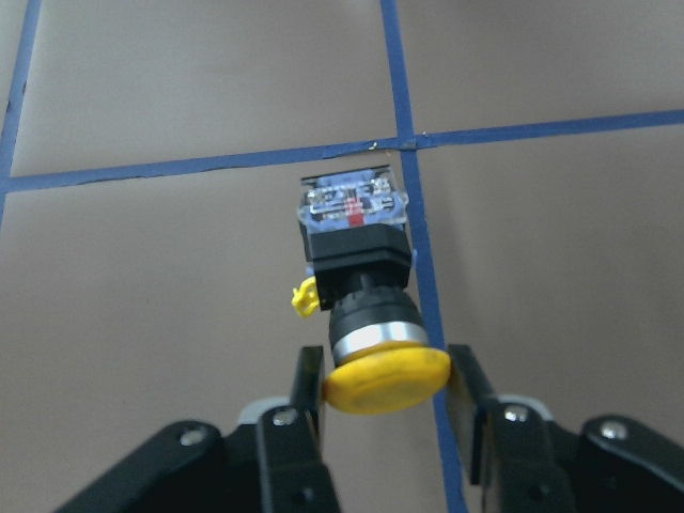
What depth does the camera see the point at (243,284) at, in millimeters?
Approx. 263 millimeters
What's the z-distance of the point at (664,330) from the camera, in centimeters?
Approx. 24.7 centimeters
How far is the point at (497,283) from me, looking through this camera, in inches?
Approx. 10.2 inches
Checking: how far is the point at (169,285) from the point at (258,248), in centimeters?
Approx. 5.0 centimeters
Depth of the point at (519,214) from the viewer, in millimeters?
Approx. 273 millimeters
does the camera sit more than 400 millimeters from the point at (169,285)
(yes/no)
No
